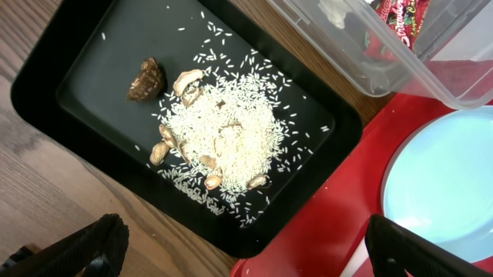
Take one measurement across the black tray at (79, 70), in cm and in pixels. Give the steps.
Real size ~ 27.4 cm
Opposite edges: (55, 14), (318, 187)
Size in pixels = sqrt((318 - 55)**2 + (187 - 14)**2) = 315 px
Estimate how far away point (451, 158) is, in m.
0.277
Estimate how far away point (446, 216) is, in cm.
29.4
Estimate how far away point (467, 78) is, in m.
0.180
